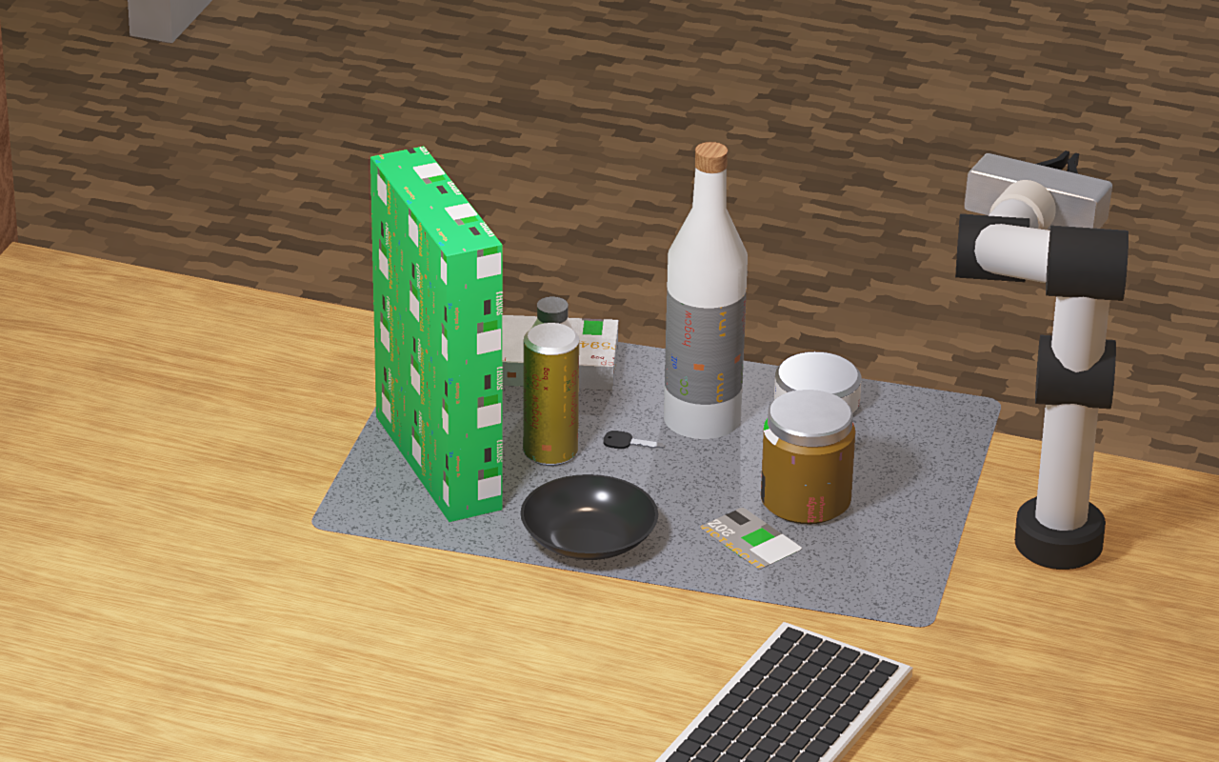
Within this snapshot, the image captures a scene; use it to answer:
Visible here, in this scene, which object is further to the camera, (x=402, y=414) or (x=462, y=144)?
(x=462, y=144)

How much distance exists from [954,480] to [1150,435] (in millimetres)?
1821

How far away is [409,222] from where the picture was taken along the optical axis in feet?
11.422

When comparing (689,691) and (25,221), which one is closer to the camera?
(689,691)

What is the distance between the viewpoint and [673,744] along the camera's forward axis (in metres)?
3.263

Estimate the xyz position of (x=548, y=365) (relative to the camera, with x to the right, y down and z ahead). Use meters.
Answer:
(-0.058, -0.015, 3.575)

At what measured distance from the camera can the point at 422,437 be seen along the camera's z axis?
11.749 ft

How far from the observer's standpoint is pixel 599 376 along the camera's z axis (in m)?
3.746

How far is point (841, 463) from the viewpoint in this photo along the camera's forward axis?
3535mm

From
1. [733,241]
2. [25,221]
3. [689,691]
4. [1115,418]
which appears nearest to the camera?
[689,691]

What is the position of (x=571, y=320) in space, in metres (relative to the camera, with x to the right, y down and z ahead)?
(-0.038, -0.061, 3.809)

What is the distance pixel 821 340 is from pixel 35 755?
2.505m

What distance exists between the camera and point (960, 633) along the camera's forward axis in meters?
3.426

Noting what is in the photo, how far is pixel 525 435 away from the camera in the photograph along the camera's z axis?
3.637 metres

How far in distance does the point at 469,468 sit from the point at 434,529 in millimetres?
68

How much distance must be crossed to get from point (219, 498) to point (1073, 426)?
0.808 meters

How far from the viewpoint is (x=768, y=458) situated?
3.548 meters
